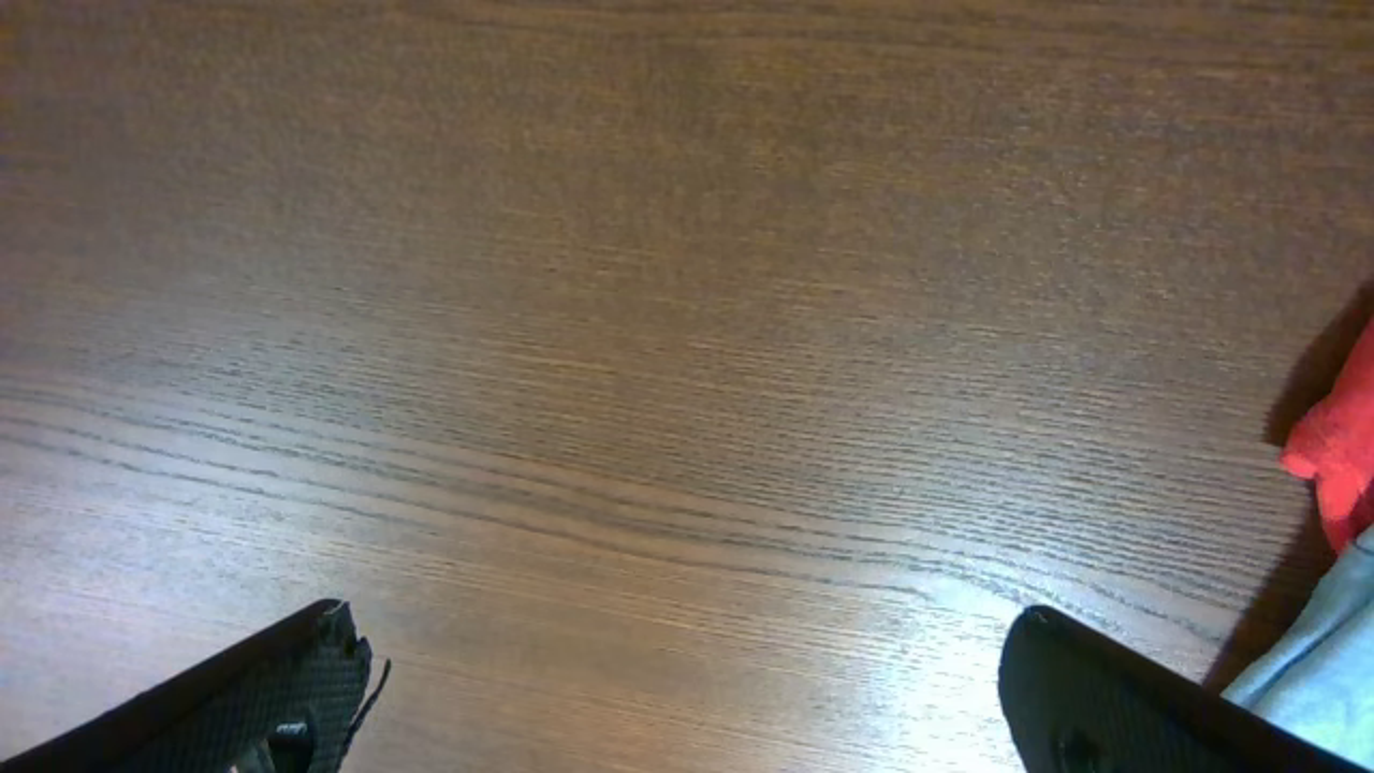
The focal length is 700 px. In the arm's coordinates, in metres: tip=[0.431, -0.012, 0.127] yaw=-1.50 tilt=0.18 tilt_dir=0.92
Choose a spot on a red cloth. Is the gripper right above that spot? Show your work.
Red cloth: at (1327, 451)
Spot straight below the gripper: (740, 367)
Gap right in the image ≈ 0.165 m
Gap up in the image ≈ -0.014 m
Image right, in the arm's axes = (cos(yaw), sin(yaw)) = (cos(-1.50), sin(-1.50)) = (0.071, -0.997)
Image up, in the arm's axes = (-sin(yaw), cos(yaw)) = (0.997, 0.071)
Move = gap right × image right + gap up × image up = 0.165 × (0.071, -0.997) + (-0.014) × (0.997, 0.071) = (-0.002, -0.165) m
New position = tip + move = (0.431, -0.012) + (-0.002, -0.165) = (0.429, -0.177) m
Length of the move = √((-0.002)² + (-0.165)²) = 0.165 m
Lined up (within 0.02 m)? 0.165 ≥ 0.02, so no
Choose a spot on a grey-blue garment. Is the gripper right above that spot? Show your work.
Grey-blue garment: at (1304, 686)
Spot straight below the gripper: (740, 367)
Gap right in the image ≈ 0.176 m
Gap up in the image ≈ -0.089 m
Image right, in the arm's axes = (cos(yaw), sin(yaw)) = (cos(-1.50), sin(-1.50)) = (0.071, -0.997)
Image up, in the arm's axes = (-sin(yaw), cos(yaw)) = (0.997, 0.071)
Move = gap right × image right + gap up × image up = 0.176 × (0.071, -0.997) + (-0.089) × (0.997, 0.071) = (-0.076, -0.182) m
New position = tip + move = (0.431, -0.012) + (-0.076, -0.182) = (0.355, -0.194) m
Length of the move = √((-0.076)² + (-0.182)²) = 0.197 m
Lined up (within 0.02 m)? 0.197 ≥ 0.02, so no
